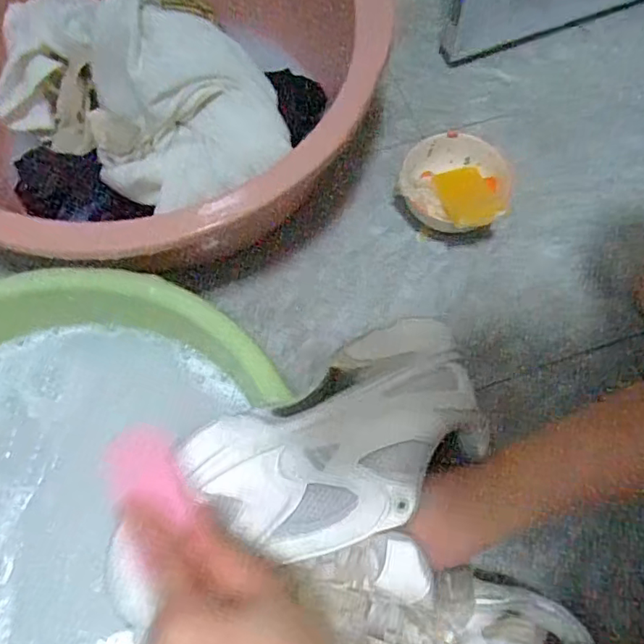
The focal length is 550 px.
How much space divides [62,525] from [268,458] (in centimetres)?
21.8

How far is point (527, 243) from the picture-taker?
583 mm

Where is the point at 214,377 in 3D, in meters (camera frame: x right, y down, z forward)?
(-0.089, 0.046, 0.461)

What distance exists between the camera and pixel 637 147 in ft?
2.203

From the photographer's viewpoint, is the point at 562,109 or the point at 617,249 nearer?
the point at 617,249

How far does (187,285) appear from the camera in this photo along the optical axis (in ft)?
1.829

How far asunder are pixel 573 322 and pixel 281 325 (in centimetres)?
29.7

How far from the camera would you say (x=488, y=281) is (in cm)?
57.1

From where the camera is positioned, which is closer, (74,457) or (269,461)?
(269,461)

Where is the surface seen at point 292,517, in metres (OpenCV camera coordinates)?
(-0.016, 0.107, 0.304)

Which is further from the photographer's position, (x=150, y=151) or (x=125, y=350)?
(x=150, y=151)

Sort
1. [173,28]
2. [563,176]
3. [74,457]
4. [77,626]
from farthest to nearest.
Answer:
1. [563,176]
2. [173,28]
3. [74,457]
4. [77,626]

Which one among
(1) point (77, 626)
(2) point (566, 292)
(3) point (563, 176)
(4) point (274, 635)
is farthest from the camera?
(3) point (563, 176)

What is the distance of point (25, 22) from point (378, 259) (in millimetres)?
423

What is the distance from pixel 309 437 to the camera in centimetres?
31.3

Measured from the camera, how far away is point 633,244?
1.897 feet

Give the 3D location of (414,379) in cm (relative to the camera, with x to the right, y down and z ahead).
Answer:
(5.6, 3.5, 33.0)

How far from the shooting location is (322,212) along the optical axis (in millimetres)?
594

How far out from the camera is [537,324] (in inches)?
21.56

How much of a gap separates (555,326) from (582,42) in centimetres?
41.2

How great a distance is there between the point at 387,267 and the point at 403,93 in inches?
8.81

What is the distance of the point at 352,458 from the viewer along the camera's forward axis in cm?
30.6

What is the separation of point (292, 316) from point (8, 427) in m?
0.261
